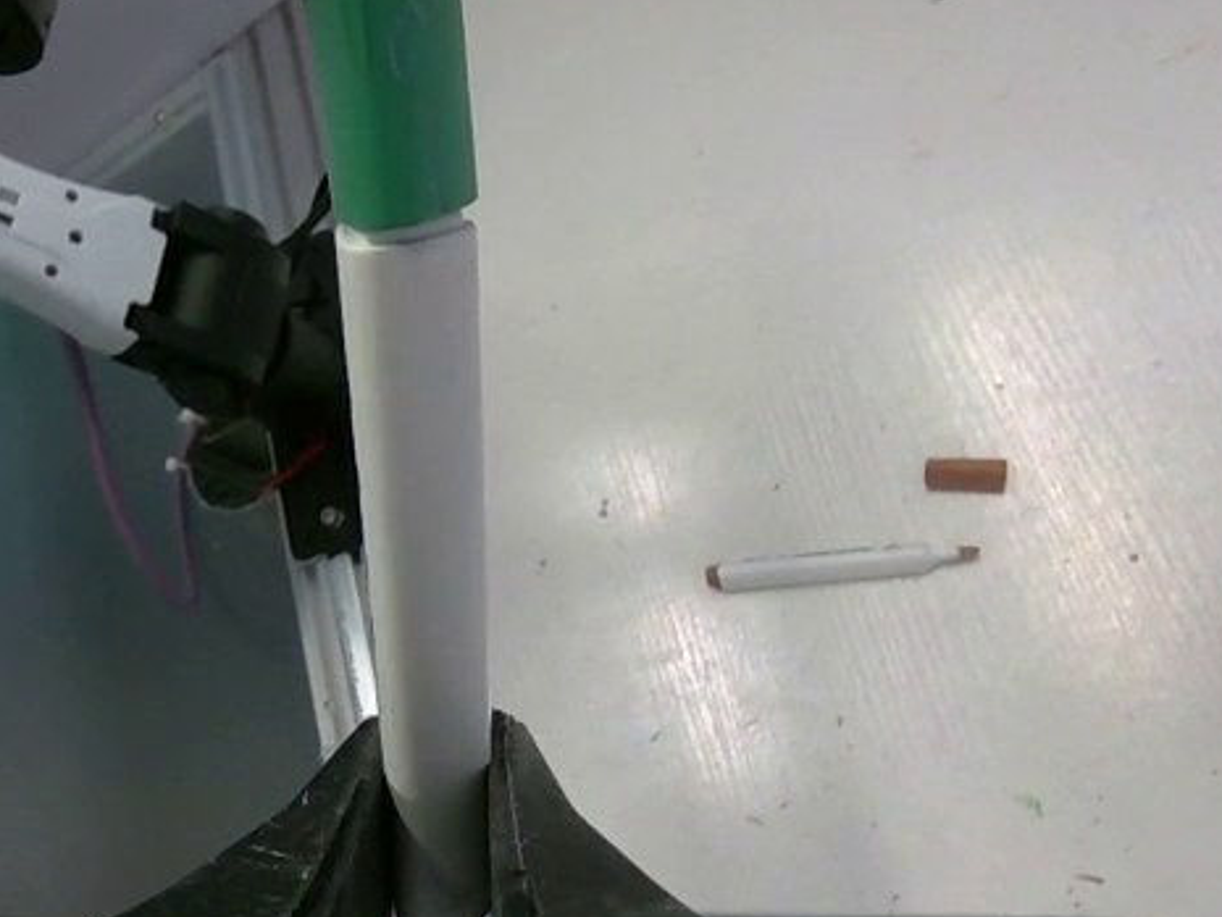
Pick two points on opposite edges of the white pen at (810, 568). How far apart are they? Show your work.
Real span ≈ 11.1 cm
Endpoints: (708, 578), (977, 554)
Span in the image = √((977 - 708)² + (578 - 554)²) = 270 px
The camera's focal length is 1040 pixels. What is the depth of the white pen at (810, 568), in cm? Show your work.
Distance = focal length · real span / span in the image = 1040 · 11.1 / 270 = 42.8 cm
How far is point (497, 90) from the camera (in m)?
0.597
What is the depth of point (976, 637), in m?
0.415
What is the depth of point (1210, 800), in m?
0.367
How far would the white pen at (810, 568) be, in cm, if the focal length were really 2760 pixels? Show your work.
Distance = focal length · real span / span in the image = 2760 · 11.1 / 270 = 113.5 cm
